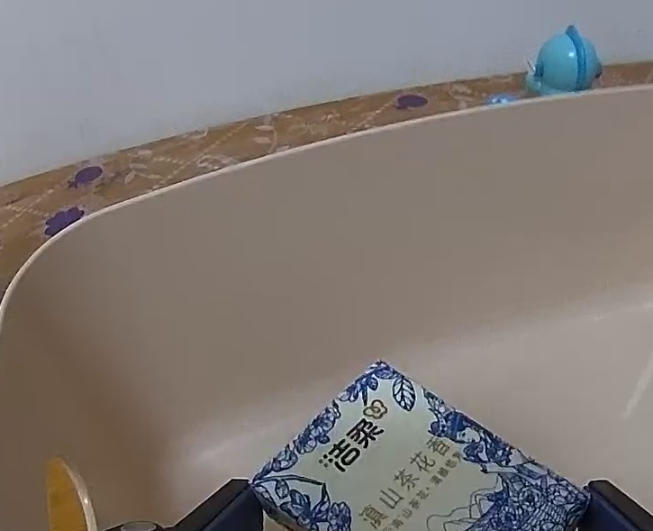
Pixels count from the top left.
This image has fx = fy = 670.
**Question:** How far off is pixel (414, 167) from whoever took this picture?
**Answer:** ~23.6 cm

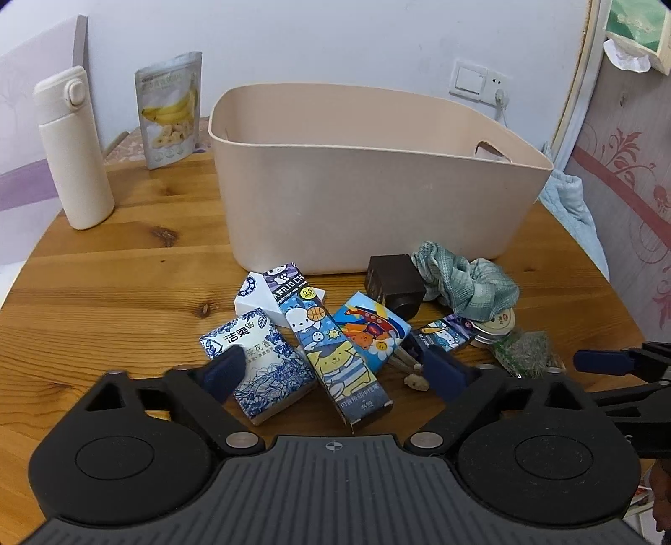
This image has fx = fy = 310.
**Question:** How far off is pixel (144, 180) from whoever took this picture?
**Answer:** ~35.2 cm

